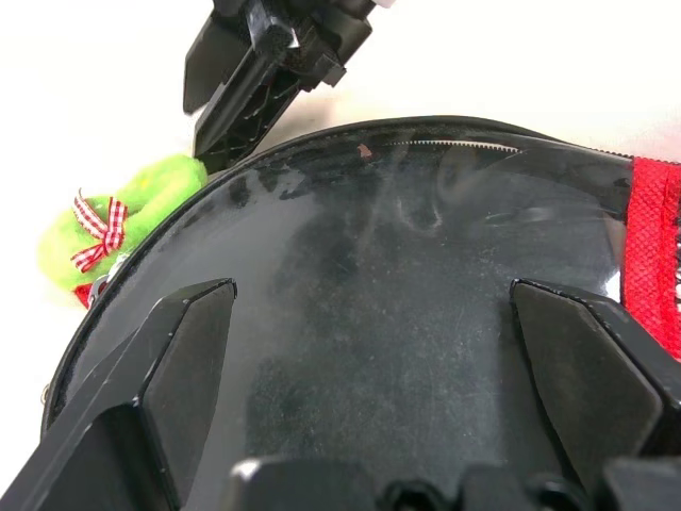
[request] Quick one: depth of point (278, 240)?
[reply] approx. 13.8 centimeters
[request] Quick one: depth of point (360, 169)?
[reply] approx. 14.6 centimeters
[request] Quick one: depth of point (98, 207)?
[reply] approx. 17.3 centimeters
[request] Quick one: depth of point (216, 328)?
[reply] approx. 9.4 centimeters
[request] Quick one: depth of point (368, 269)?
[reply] approx. 12.3 centimeters
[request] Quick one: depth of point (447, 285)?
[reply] approx. 11.5 centimeters
